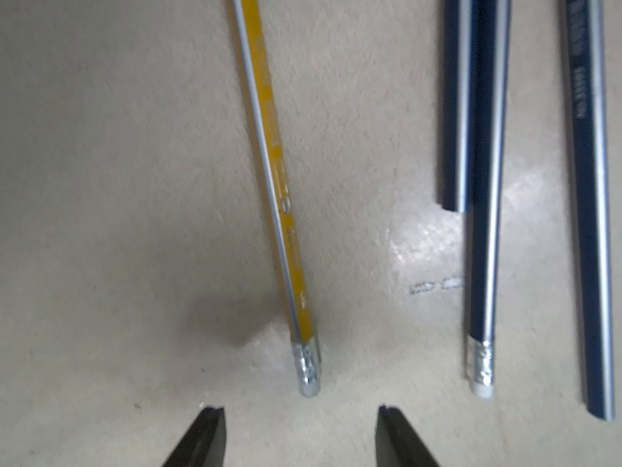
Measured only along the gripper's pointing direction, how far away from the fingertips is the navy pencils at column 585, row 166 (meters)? For the fingertips to be even with the navy pencils at column 585, row 166, the arm must advance 0.026 meters.
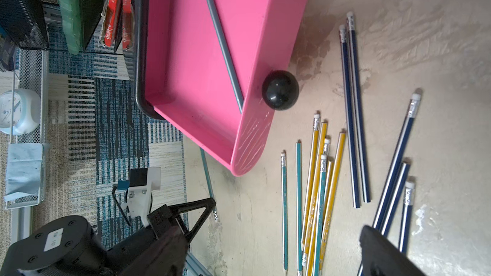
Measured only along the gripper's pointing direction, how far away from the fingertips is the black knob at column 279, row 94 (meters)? For the fingertips to be even with the black knob at column 279, row 94, the arm must advance 0.091 meters.
